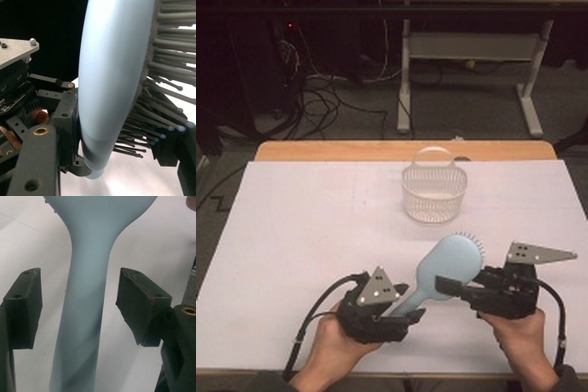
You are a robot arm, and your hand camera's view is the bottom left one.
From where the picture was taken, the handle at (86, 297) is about 0.095 m away.
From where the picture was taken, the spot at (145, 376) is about 0.171 m away.
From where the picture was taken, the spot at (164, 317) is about 0.083 m away.
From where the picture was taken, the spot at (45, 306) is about 0.188 m away.
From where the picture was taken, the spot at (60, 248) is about 0.239 m away.
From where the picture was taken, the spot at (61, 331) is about 0.097 m away.
